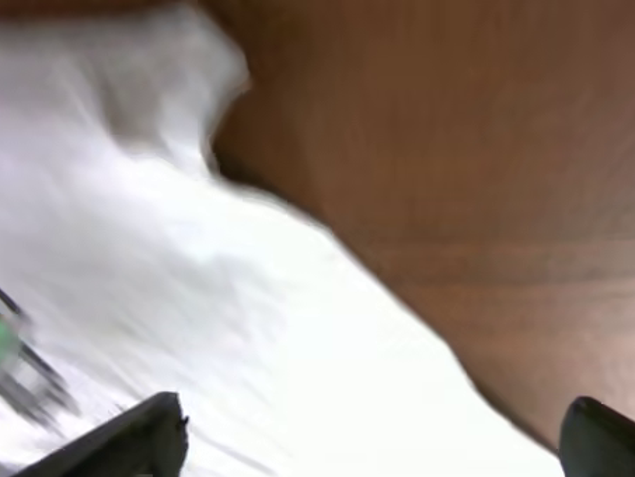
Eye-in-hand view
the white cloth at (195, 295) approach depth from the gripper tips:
5.7 in
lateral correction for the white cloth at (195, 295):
Left
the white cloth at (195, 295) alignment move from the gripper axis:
3.9 in left, 2.1 in down
